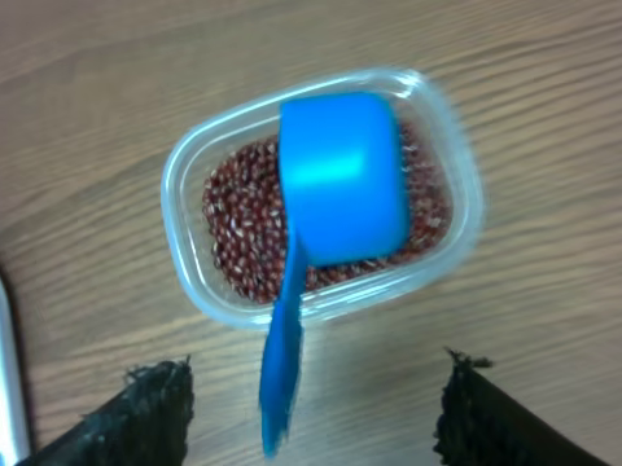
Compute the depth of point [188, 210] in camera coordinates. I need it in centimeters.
24 cm

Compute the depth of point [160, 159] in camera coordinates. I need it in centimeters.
31 cm

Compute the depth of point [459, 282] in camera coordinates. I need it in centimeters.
27 cm

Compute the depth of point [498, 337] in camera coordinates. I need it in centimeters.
27 cm

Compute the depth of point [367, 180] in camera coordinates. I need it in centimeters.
18 cm

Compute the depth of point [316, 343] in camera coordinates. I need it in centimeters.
28 cm

